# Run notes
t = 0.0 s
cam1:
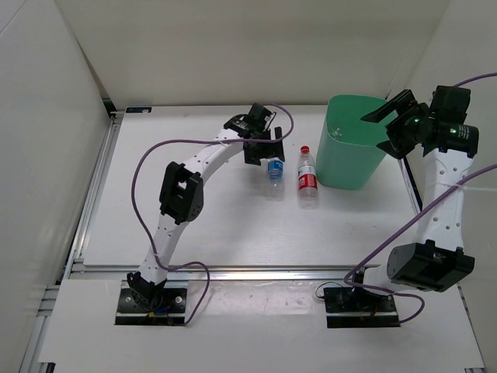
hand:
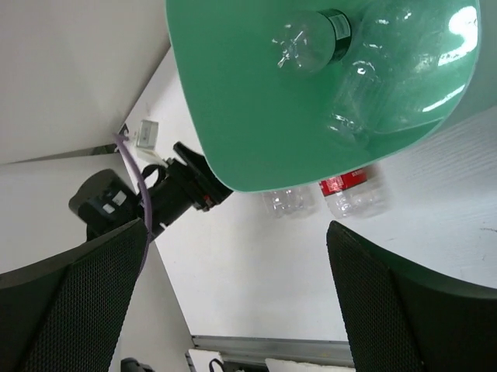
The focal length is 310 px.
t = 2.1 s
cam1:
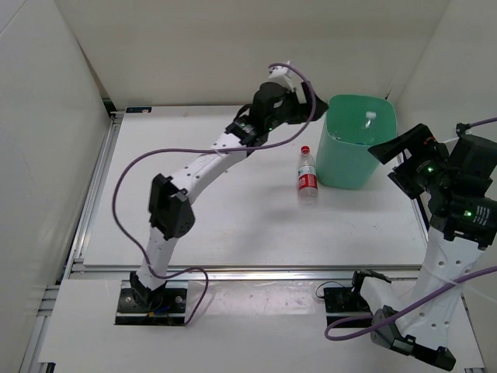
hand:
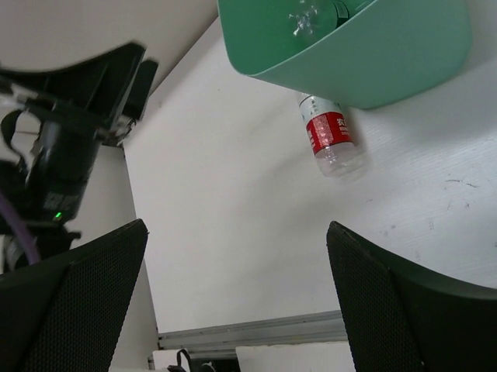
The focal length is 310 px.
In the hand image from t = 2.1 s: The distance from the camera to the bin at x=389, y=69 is 0.335 m.
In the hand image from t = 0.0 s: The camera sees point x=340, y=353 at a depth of 0.543 m.
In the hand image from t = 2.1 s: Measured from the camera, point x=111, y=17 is 0.662 m away.
